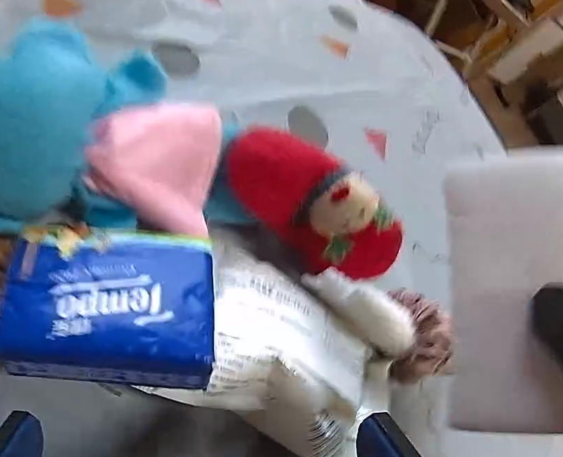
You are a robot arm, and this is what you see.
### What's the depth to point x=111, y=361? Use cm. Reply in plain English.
It's about 11.6cm away.

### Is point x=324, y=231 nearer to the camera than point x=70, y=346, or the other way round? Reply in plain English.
Point x=70, y=346 is closest.

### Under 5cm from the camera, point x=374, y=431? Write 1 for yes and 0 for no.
0

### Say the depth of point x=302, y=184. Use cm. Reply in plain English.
I'd estimate 20.5cm.

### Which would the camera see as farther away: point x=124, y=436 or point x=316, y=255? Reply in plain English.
Point x=316, y=255 is deeper.

